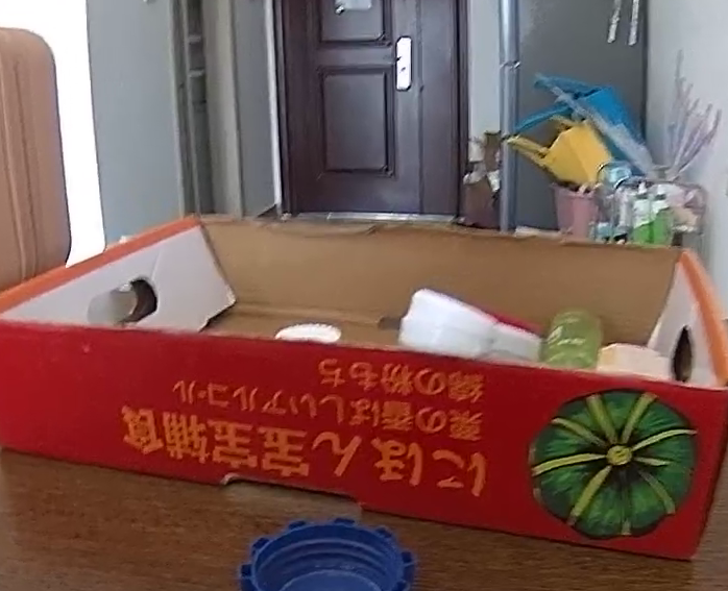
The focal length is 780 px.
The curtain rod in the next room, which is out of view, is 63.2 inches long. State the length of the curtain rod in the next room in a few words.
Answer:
63.2 inches
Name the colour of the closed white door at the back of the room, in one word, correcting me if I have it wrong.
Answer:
Brown
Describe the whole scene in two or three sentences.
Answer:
An open, shallow cardboard box with printed sides sits on a wooden surface, holding a few items including a white object and a green one. A round, ridged plastic piece lies in front of it. Behind are a closed door, part of a suitcase-like object on the left, and a cluttered group of colourful items on the right.
Work out how far the red cardboard box at 357,434 is from the camera's viewpoint. [centimeters] A rough figure will do. Reply in plain English.
Answer:
Around 28 centimeters.
When you look at this picture and think about how far things are from the camera, which would you say is nearer, pixel 428,580 or pixel 43,454? Reply in plain English.
Answer:
Pixel 428,580, by the look of it.
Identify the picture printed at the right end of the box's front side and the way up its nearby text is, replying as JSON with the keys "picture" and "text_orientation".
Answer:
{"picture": "round green pumpkin-like shape with yellow stripes", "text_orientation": "upside down"}
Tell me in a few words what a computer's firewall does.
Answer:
Filters network traffic
